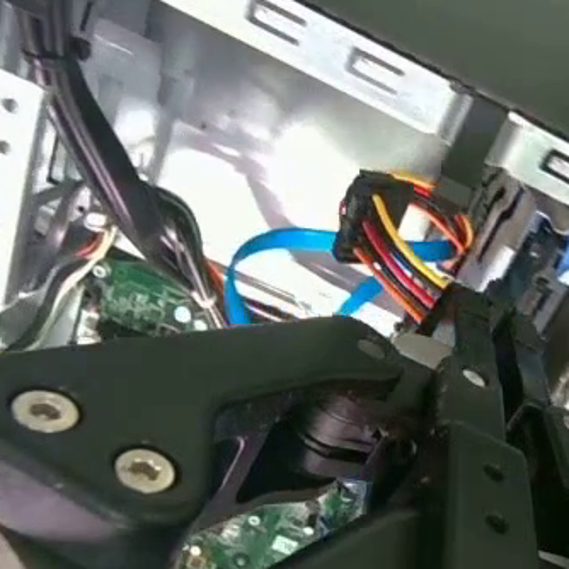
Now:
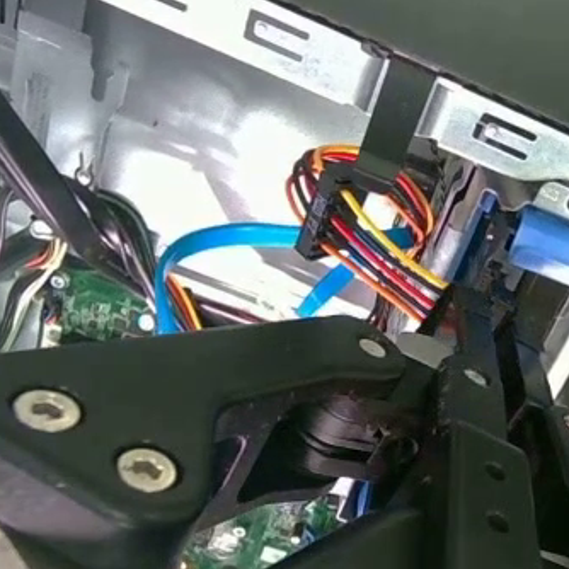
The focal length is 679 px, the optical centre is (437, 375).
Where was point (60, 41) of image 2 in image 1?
[132, 48]
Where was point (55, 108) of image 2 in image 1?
[121, 109]
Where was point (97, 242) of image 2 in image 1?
[158, 239]
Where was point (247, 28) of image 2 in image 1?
[350, 63]
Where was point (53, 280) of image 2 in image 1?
[96, 269]
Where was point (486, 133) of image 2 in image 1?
[551, 166]
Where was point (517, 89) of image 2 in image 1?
out of view
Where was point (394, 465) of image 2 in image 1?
on the gripper
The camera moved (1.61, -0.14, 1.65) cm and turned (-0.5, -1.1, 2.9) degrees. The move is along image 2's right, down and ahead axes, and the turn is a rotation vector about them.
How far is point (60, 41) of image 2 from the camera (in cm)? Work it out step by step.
Match in image 1: (132, 48)
Lens distortion: too large to triangulate
Estimated depth ≈ 22.3 cm
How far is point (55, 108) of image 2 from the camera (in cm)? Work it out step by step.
Match in image 1: (121, 109)
Lens distortion: too large to triangulate
Estimated depth ≈ 23.3 cm
